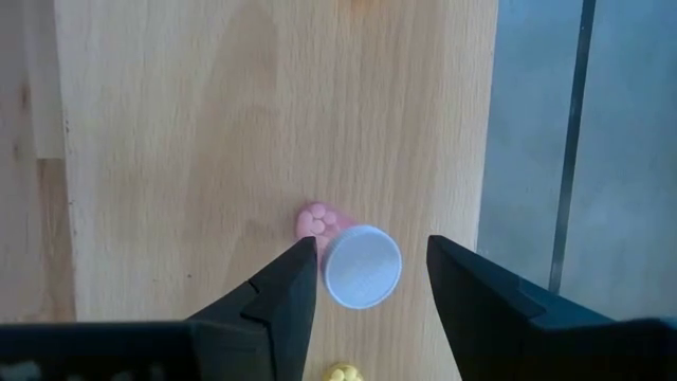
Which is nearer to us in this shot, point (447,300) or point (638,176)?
Point (447,300), it seems.
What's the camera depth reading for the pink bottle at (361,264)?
Around 0.108 metres.
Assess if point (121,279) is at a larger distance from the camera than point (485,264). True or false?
true
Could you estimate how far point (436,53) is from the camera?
I'd estimate 0.170 metres.
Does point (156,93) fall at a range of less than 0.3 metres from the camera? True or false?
true
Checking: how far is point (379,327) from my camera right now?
About 0.183 metres.
